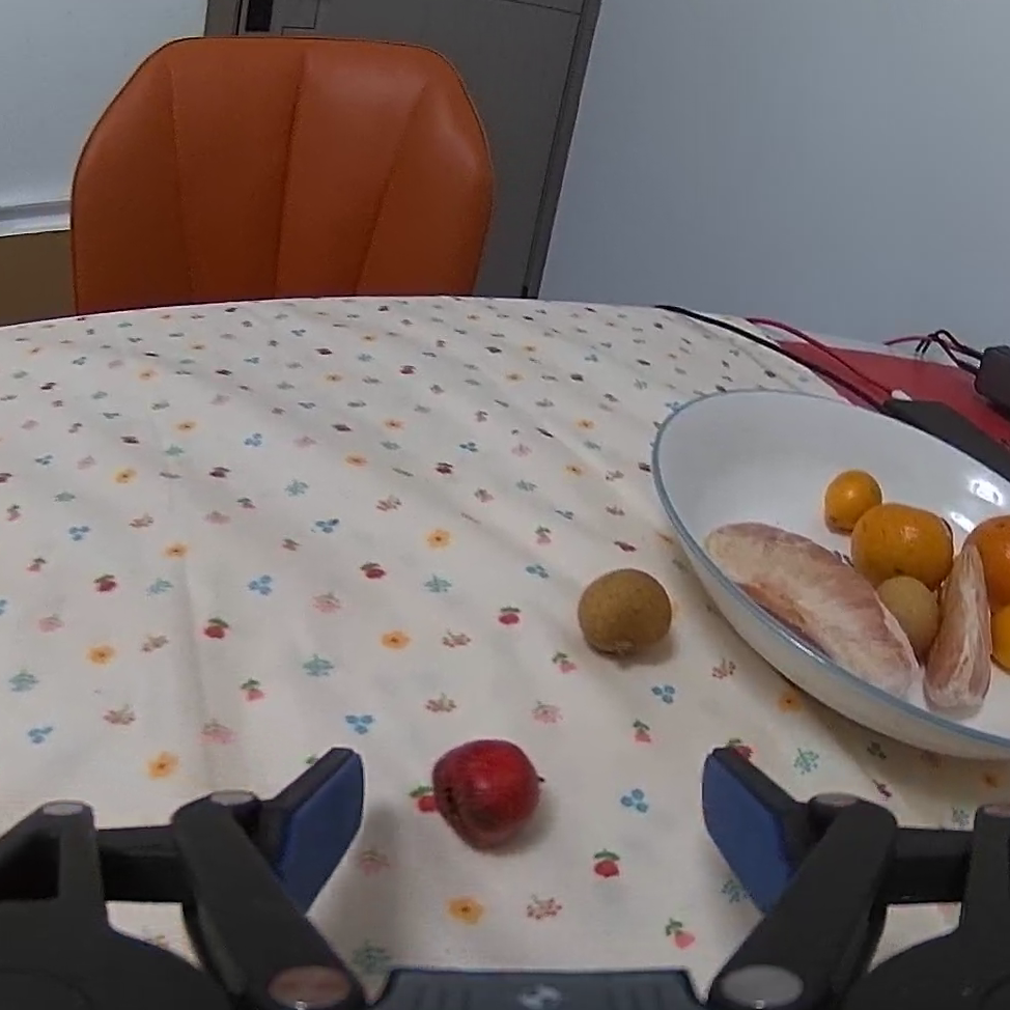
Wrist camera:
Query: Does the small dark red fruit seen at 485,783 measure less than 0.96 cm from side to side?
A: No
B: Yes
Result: A: No
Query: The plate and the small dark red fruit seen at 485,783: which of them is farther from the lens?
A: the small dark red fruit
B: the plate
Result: B: the plate
